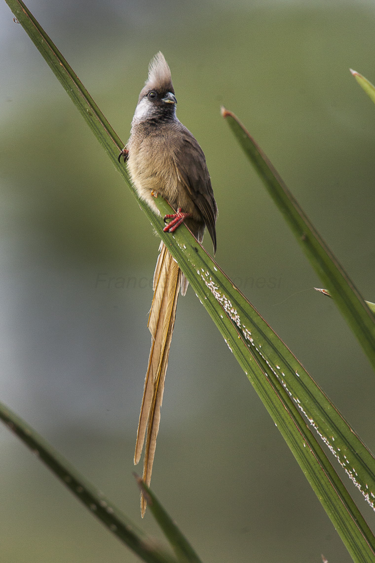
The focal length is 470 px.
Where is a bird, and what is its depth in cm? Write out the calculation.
Pixel: (193, 206)
Edges: (142, 517), (162, 55)
Apparent span = √((162 − 142)² + (517 − 55)²) = 462 px
Real span ≈ 33.0 cm
Depth = focal length × real span ÷ apparent span = 470 × 33.0 ÷ 462 = 33.6 cm
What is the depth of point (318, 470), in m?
0.187
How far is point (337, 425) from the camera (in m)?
0.177
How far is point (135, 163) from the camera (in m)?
0.337
